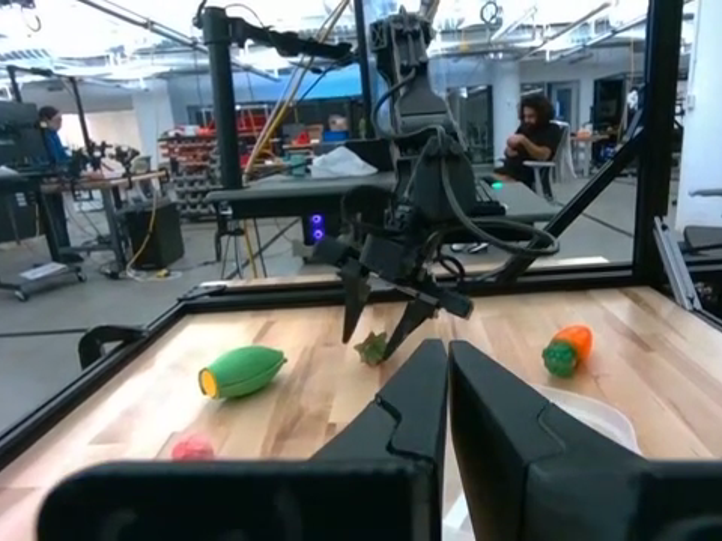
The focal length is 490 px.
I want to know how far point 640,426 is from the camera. 39 centimetres
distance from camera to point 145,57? 462 centimetres
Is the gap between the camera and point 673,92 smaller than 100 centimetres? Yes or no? Yes
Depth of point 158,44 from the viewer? 458 centimetres
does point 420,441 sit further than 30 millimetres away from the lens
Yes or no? Yes
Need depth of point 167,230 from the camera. 394 centimetres
